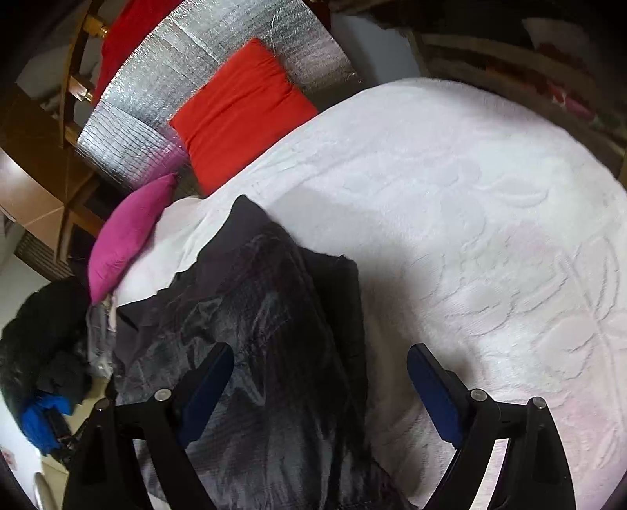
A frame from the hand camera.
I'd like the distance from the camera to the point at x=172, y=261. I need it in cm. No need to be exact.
About 50cm
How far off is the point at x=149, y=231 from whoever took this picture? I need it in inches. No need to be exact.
About 20in
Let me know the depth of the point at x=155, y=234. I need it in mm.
About 529mm
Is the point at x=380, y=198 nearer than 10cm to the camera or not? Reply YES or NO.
NO
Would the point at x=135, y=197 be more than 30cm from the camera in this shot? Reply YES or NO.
YES
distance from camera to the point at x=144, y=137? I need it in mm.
About 624mm
